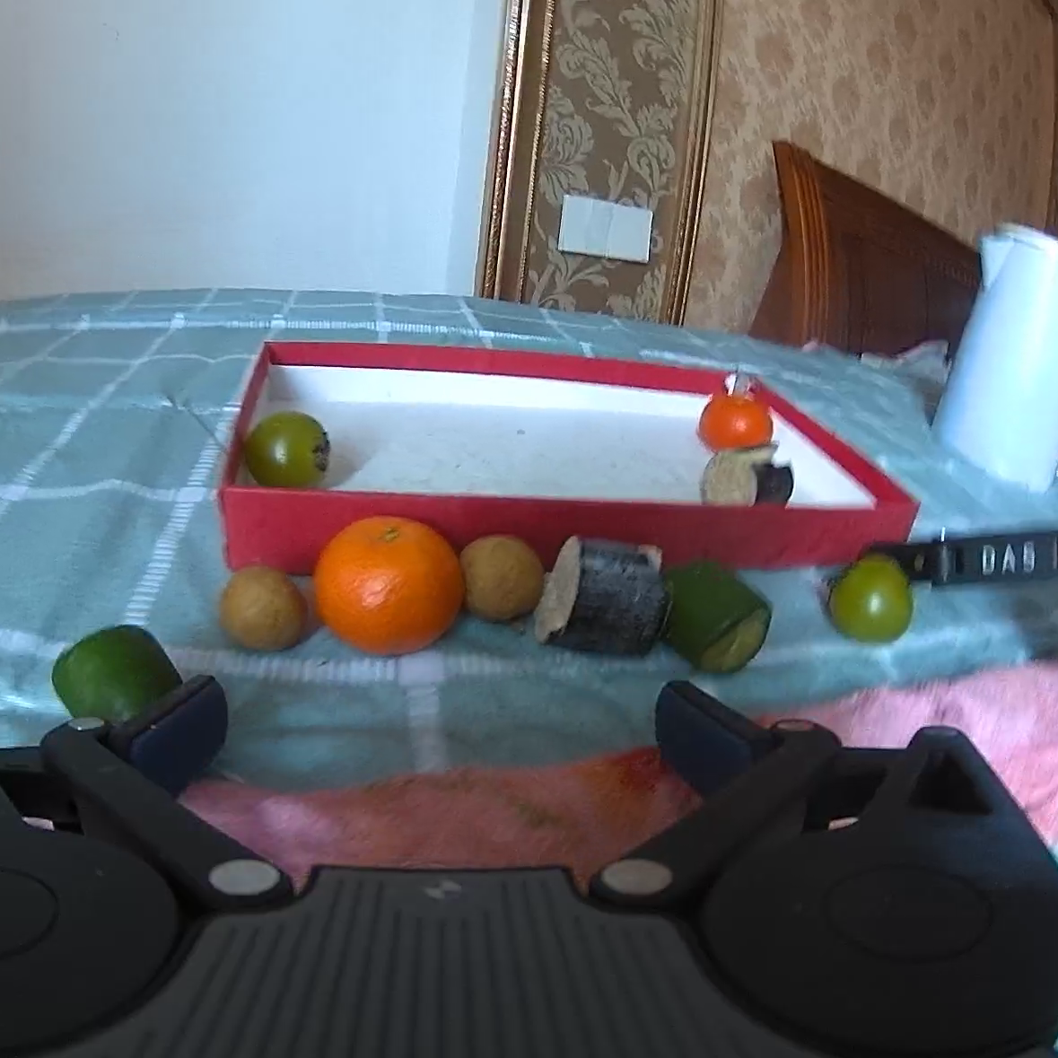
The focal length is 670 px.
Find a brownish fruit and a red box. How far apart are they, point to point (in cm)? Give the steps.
Brownish fruit: pixel (502, 564), depth ≈ 20.4 cm
Red box: pixel (476, 442), depth ≈ 34.6 cm
Difference in the image plane ≈ 5.4 cm
Depth difference = 34.6 - 20.4 = 14.2 cm
Straight-line distance = √(difference in the image plane² + depth difference²) = √(5.4² + 14.2²) = 15.2 cm
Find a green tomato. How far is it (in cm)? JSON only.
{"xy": [870, 600], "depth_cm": 21.3}
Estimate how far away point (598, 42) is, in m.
0.797
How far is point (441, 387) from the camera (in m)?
0.393
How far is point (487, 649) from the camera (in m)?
0.204
